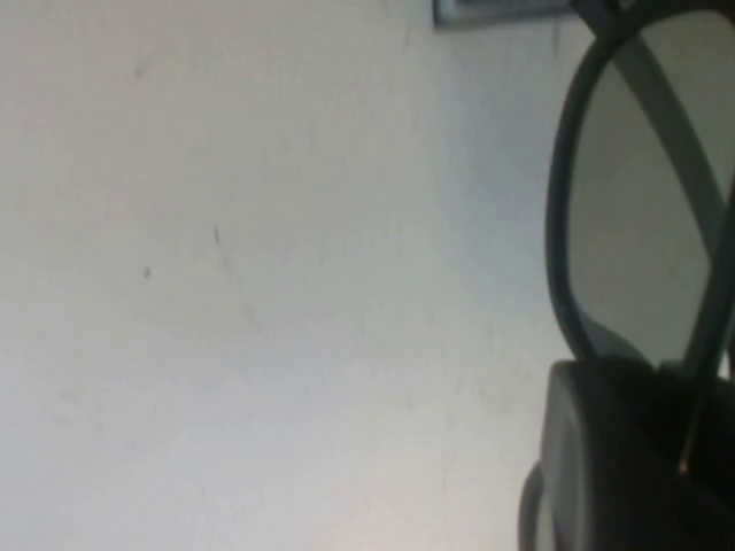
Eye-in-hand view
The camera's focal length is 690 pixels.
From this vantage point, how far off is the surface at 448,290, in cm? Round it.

~24 cm

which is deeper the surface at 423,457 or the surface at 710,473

the surface at 423,457

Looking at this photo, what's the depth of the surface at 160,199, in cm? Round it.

~23 cm

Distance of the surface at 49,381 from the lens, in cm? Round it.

~25 cm

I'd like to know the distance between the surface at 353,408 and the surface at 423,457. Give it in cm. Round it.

~3 cm

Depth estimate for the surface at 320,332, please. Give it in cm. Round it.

~24 cm

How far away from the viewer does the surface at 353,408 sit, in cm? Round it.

~25 cm

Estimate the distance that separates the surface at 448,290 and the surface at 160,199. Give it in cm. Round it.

~10 cm

